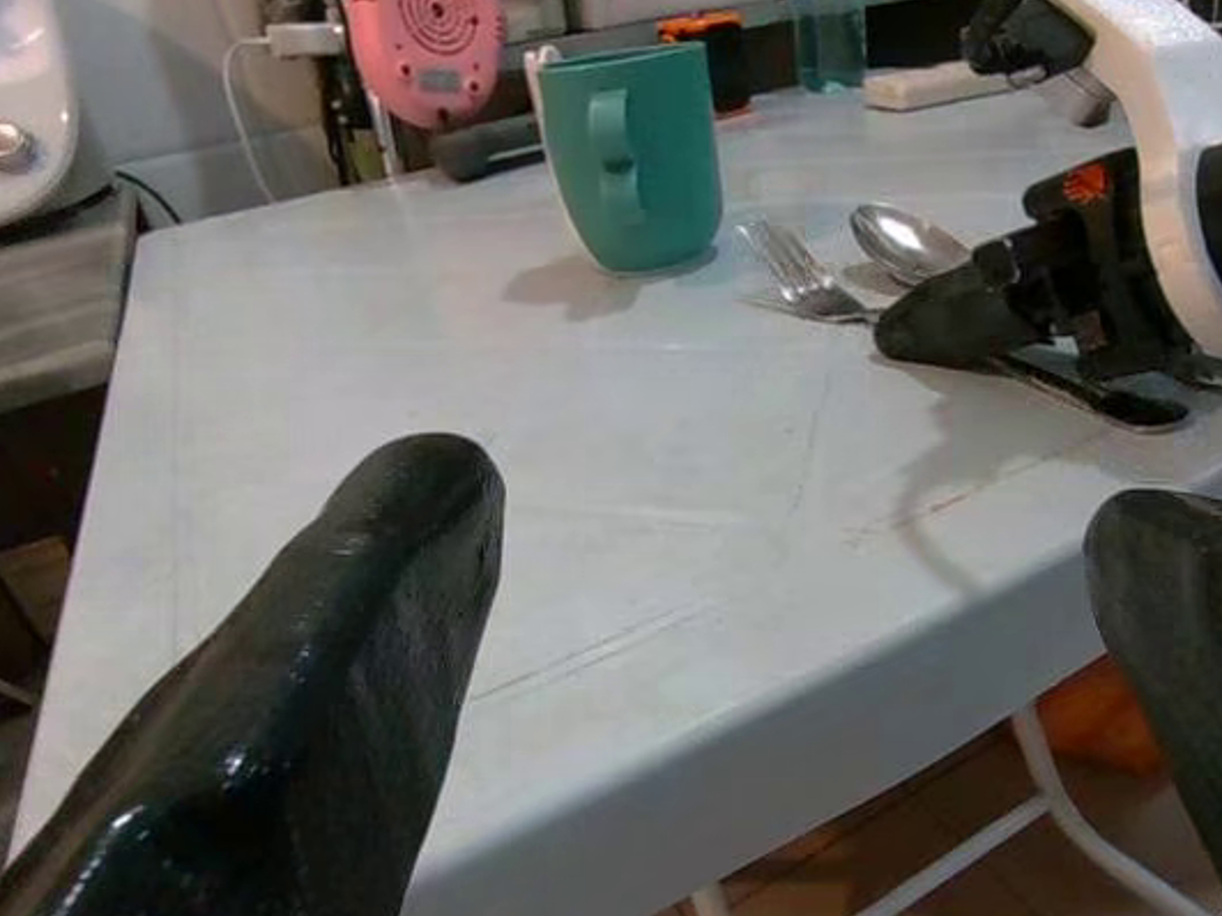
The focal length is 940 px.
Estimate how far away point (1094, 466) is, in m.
0.24
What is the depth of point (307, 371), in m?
0.39
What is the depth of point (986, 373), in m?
0.30
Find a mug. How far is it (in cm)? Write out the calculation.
Position in the image: (627, 113)
Edge pixels: (619, 51), (645, 273)
Span in the image = √((645 - 619)² + (273 - 51)²) = 224 px
True span ≈ 9.6 cm
Depth = focal length × true span / span in the image = 940 × 9.6 / 224 = 40.3 cm
